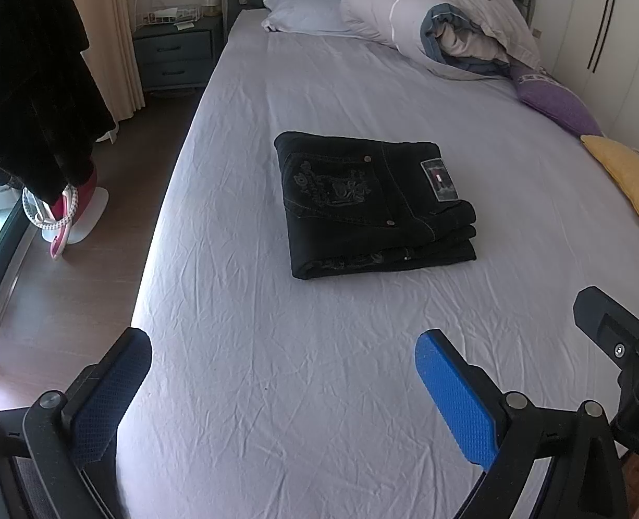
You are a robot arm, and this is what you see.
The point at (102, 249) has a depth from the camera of 107.6 centimetres.
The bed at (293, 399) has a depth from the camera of 26.6 centimetres.
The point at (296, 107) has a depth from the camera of 59.5 centimetres.
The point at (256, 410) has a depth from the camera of 25.5 centimetres.
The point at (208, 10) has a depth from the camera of 142.1 centimetres.
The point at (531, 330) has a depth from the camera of 33.3 centimetres.
